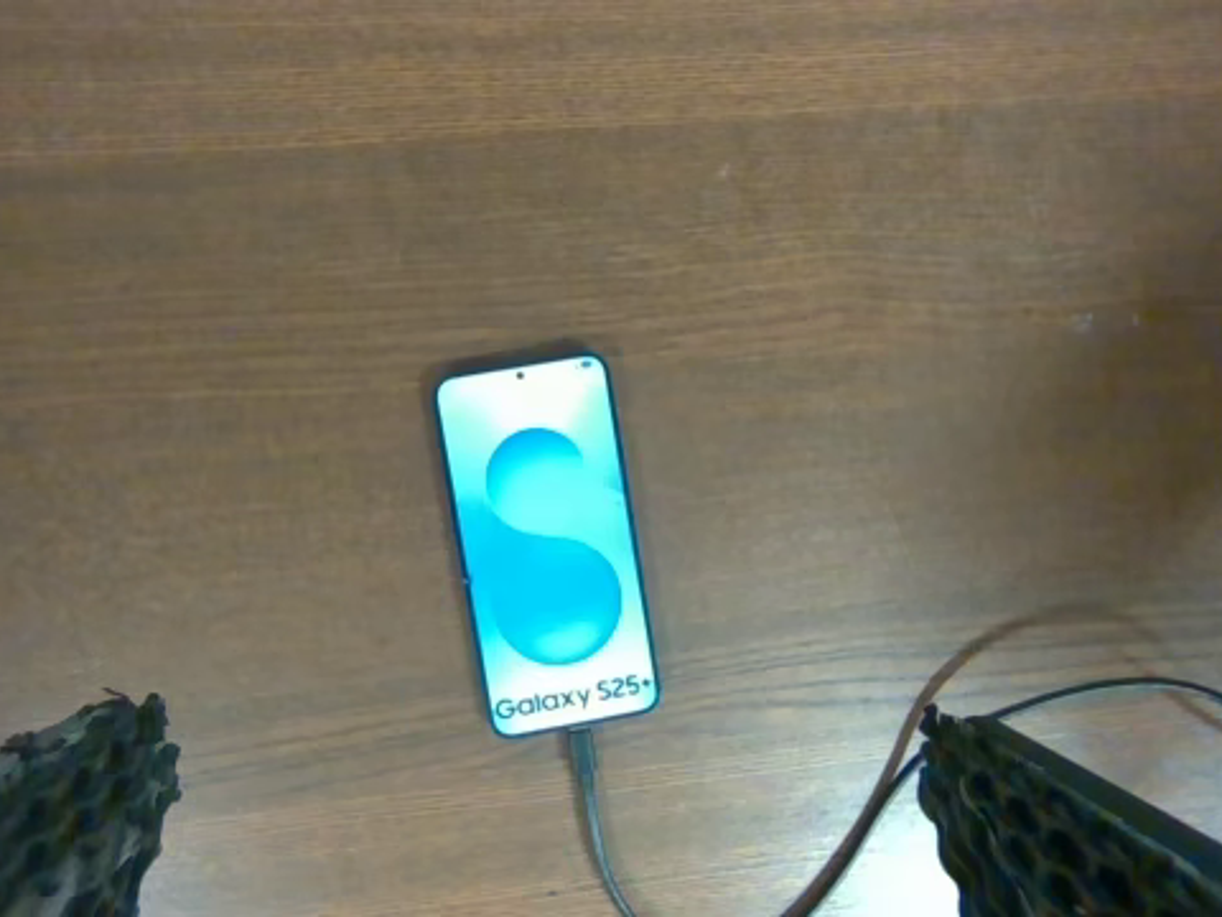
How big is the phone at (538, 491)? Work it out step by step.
Actual size ~ 15.8 cm
Edges: (518, 365), (577, 725)
Apparent size = sqrt((577 - 518)**2 + (725 - 365)**2) = 365 px
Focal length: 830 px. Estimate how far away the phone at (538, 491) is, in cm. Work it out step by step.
Distance = focal length * actual size / apparent size = 830 * 15.8 / 365 = 35.9 cm
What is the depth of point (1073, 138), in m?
0.382
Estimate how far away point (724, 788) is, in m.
0.376
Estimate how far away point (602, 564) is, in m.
0.358
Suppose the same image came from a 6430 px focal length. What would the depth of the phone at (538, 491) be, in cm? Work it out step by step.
Distance = focal length * actual size / apparent size = 6430 * 15.8 / 365 = 278.3 cm
